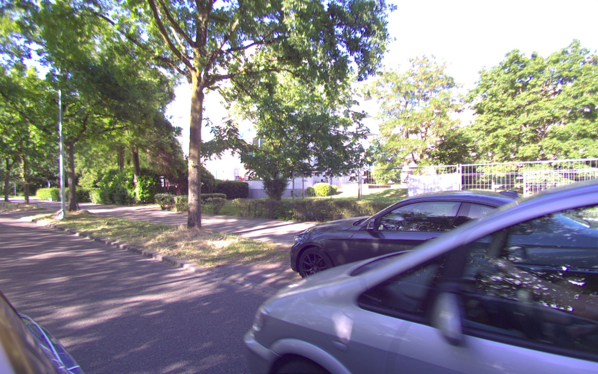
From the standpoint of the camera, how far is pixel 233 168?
3633 cm

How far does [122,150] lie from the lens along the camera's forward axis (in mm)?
27219

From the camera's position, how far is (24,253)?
766cm

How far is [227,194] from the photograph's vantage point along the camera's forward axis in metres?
29.5

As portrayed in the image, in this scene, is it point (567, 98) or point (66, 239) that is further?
point (567, 98)

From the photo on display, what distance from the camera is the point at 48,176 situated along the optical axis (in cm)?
6929

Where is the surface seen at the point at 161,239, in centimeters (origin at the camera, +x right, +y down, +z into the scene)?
(-365, 144, 856)

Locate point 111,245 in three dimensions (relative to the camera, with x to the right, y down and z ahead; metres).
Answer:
(-5.20, 1.64, 8.83)

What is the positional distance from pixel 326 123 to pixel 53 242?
39.7ft

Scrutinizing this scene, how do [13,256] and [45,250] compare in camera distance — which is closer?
[13,256]

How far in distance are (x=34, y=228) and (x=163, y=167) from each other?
38.2ft

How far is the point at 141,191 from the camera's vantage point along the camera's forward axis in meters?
24.2

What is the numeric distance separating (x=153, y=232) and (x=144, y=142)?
15.1 metres

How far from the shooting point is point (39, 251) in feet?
26.6

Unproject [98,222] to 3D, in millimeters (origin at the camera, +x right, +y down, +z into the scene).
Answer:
(-8953, 1644, 14185)

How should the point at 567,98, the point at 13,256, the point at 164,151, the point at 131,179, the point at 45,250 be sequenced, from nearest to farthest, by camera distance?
the point at 13,256
the point at 45,250
the point at 567,98
the point at 164,151
the point at 131,179

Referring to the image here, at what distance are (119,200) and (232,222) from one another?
15.9m

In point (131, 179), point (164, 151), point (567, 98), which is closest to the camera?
point (567, 98)

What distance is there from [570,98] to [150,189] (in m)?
28.8

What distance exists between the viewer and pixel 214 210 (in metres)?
16.9

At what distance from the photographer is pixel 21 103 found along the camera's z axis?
16.2 meters

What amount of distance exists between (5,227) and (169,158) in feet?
37.4

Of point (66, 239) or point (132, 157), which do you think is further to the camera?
point (132, 157)
